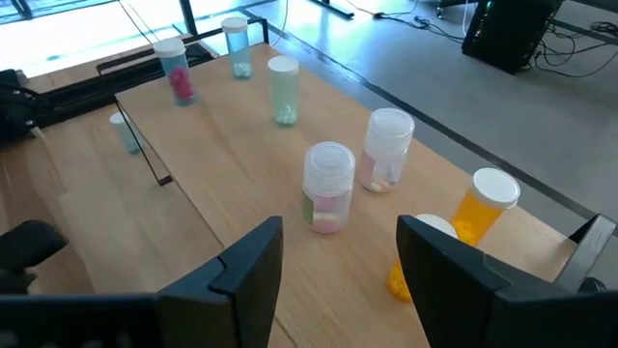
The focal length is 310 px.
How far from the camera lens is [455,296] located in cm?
7.1

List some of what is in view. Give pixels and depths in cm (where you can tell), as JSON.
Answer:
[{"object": "orange bottle", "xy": [480, 210], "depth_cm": 18.7}, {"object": "clear bottle", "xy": [328, 187]}]

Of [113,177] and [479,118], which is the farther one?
[479,118]

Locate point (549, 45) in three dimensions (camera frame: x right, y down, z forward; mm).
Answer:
(1879, -1030, 2487)

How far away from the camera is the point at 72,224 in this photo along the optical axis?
394 millimetres

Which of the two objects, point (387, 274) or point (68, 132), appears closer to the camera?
point (387, 274)

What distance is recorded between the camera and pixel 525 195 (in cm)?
149.8

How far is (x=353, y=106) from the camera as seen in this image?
1.089ft

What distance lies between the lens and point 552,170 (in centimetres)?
162.0

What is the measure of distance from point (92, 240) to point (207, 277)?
40.9 centimetres

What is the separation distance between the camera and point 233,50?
0.336m

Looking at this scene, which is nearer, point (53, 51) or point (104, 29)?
point (53, 51)

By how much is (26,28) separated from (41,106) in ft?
9.970

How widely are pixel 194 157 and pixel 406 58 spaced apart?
2.441m

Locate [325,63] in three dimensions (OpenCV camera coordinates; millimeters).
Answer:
(76, -829, 2338)

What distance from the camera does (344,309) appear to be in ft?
0.627

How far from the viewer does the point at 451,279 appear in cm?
7.2

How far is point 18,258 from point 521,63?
2784 millimetres
